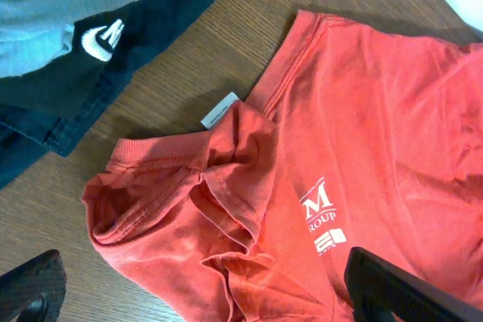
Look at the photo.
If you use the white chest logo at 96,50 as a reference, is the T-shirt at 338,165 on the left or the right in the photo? right
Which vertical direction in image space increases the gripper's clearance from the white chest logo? down
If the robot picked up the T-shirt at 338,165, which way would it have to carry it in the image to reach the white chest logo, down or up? up
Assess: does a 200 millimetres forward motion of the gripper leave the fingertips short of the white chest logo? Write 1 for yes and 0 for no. 0
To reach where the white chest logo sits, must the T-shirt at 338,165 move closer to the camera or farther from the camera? closer
